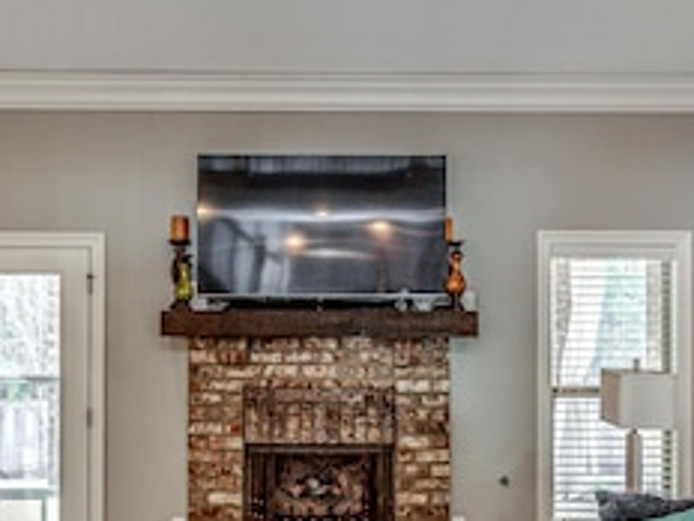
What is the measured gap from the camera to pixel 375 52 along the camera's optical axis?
516 centimetres

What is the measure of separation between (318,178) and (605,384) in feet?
6.48

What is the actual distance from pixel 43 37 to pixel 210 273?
5.37ft

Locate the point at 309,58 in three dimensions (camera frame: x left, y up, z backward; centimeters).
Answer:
(22, 115, -518)

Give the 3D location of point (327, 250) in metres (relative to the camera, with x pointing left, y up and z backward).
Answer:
(0.12, 0.04, -5.09)

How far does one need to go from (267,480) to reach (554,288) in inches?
81.4

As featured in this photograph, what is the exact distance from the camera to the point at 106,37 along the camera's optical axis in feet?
16.6

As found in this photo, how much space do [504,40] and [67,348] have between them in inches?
122

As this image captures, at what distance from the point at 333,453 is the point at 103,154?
225cm

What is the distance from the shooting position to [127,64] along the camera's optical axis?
518cm

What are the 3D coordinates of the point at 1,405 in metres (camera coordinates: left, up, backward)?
(2.06, -0.87, -5.08)

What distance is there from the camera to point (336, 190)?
5.13 metres

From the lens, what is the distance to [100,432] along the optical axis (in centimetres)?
506

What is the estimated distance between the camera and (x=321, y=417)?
504 cm

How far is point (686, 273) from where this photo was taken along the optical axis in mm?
5324

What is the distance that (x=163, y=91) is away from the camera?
5.25 metres

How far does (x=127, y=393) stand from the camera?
5120mm

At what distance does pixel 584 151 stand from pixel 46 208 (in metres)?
3.25
